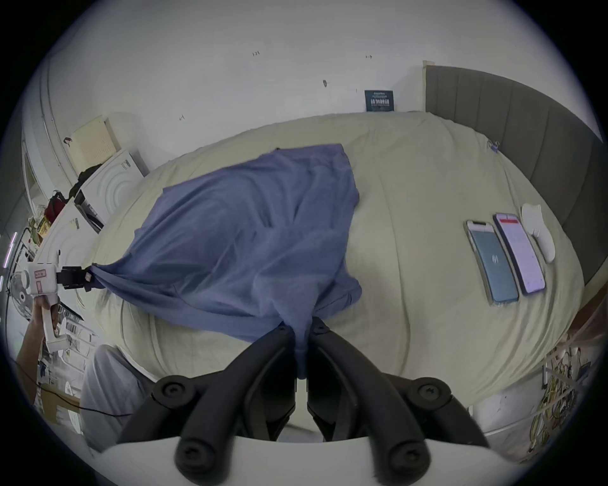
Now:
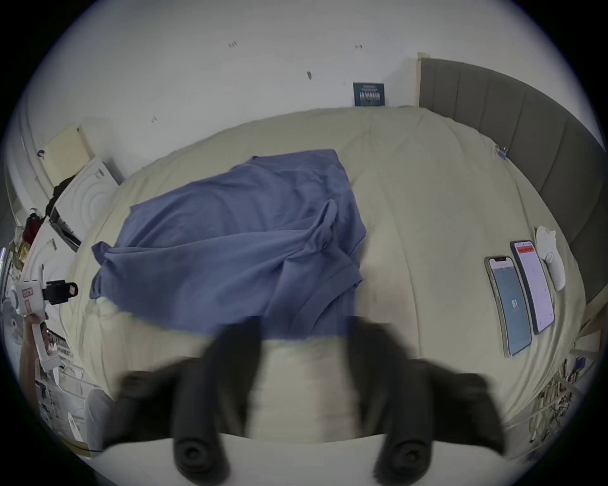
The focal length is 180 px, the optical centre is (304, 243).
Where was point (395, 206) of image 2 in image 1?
[386, 183]
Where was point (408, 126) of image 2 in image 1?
[409, 126]
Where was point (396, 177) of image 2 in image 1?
[391, 163]
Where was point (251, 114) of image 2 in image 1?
[272, 117]
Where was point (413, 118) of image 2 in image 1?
[416, 120]
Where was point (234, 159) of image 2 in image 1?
[257, 152]
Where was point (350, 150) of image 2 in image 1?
[355, 145]
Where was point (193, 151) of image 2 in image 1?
[218, 147]
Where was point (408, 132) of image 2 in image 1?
[408, 131]
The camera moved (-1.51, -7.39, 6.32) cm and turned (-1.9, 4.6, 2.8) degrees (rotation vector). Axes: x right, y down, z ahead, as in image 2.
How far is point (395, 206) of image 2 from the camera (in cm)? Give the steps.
In image 1: (386, 183)
Lens distortion: too large to triangulate
Depth ≈ 24.8 cm
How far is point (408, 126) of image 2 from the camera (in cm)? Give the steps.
In image 1: (409, 126)
Lens distortion: too large to triangulate
Depth ≈ 43.0 cm
